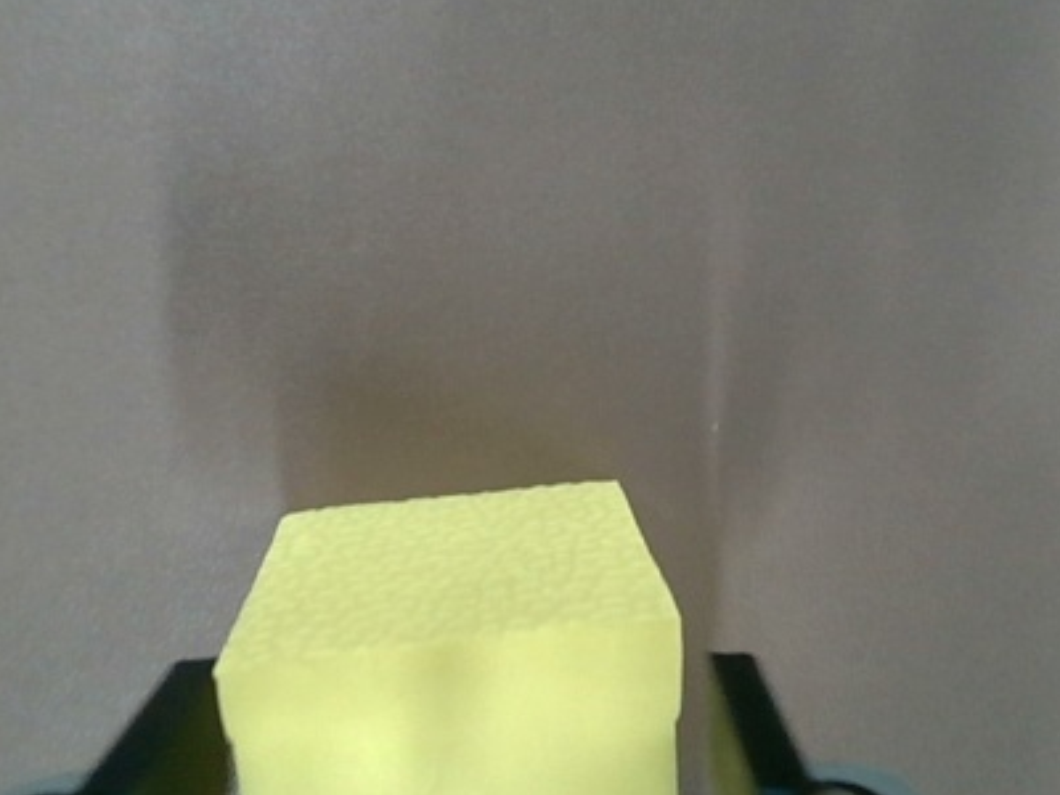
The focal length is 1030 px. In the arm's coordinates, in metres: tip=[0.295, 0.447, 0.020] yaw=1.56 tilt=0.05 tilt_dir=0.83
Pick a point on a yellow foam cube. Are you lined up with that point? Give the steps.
Yellow foam cube: at (449, 671)
Where the gripper would land: (465, 690)
Error right in the picture ≈ -0.001 m
Error up in the picture ≈ 0.022 m
Picture right, in the arm's axes = (cos(yaw), sin(yaw)) = (cos(1.56), sin(1.56)) = (0.011, 1.000)
Picture up, in the arm's axes = (-sin(yaw), cos(yaw)) = (-1.000, 0.011)
Move = error right * picture right + error up * picture up = -0.001 * (0.011, 1.000) + 0.022 * (-1.000, 0.011) = (-0.022, -0.001) m
Target = tip + move = (0.295, 0.447) + (-0.022, -0.001) = (0.273, 0.446) m
Length of the move = sqrt((-0.022)^2 + (-0.001)^2) = 0.022 m
Lined up (within 0.02 m)? 0.022 >= 0.02, so no
